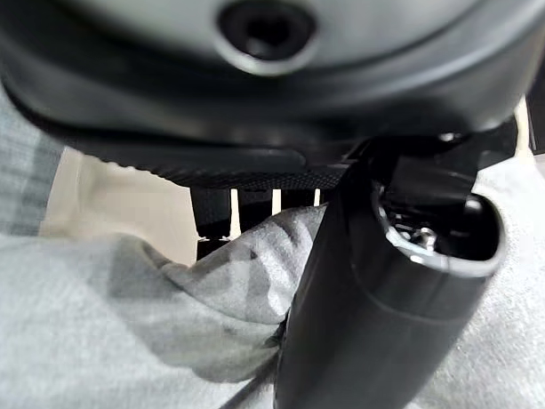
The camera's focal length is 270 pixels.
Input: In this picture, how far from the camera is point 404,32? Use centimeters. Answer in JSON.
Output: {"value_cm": 4.3}
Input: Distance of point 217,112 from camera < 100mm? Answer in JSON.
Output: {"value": true}
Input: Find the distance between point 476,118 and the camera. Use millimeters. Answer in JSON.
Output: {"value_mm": 54}
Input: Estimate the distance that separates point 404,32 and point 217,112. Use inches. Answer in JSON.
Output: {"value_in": 1.3}
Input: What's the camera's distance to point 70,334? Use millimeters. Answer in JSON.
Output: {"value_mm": 92}
